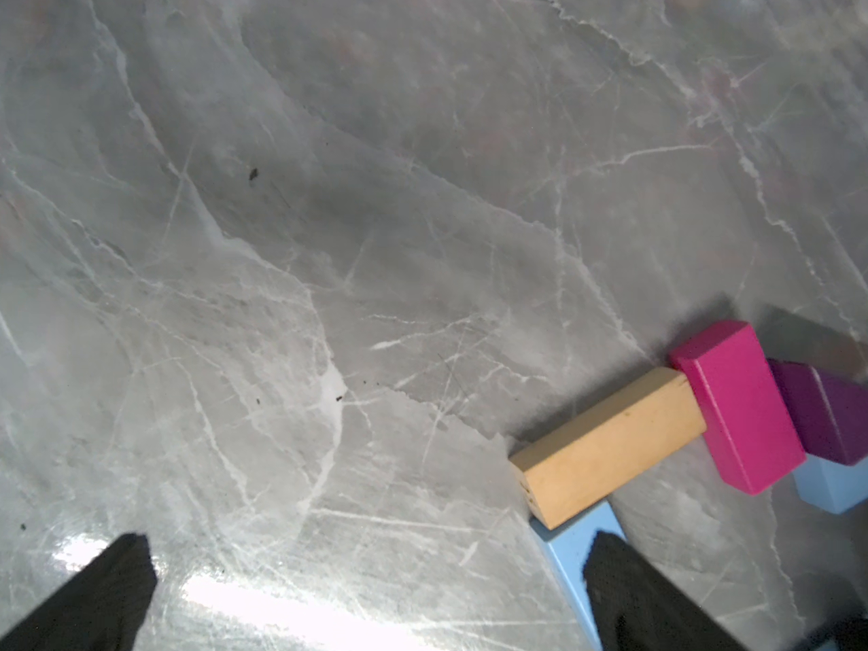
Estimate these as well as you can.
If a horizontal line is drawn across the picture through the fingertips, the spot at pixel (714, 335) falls above it.
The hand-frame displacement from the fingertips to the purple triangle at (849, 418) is 0.177 m to the right, 0.028 m down and 0.072 m forward.
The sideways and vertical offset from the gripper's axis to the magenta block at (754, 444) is 0.150 m to the right and 0.044 m down.
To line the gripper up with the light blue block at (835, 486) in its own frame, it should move 0.189 m to the right and 0.064 m down.
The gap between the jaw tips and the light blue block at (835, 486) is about 0.213 m.
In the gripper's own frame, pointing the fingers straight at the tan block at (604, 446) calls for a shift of 0.085 m to the right and 0.038 m down.
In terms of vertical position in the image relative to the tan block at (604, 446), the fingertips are further down.
